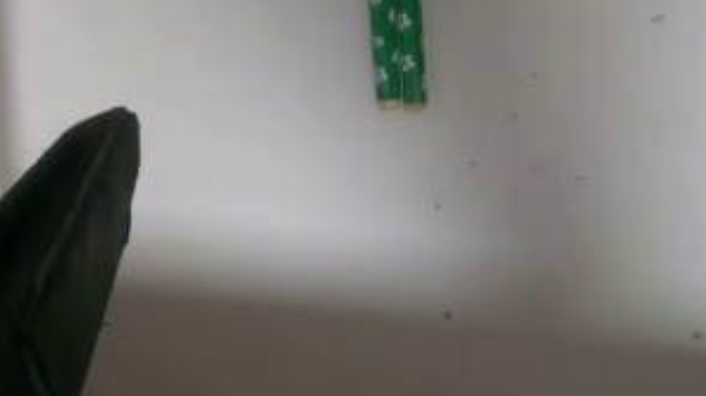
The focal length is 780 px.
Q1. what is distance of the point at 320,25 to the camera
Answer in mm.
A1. 223 mm.

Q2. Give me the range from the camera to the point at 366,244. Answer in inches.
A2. 9.9 in.

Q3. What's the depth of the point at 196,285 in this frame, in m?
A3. 0.263 m.

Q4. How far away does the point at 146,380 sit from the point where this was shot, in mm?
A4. 279 mm.

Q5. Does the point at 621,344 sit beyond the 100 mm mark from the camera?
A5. Yes.

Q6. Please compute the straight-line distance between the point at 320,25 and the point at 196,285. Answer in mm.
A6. 98 mm.

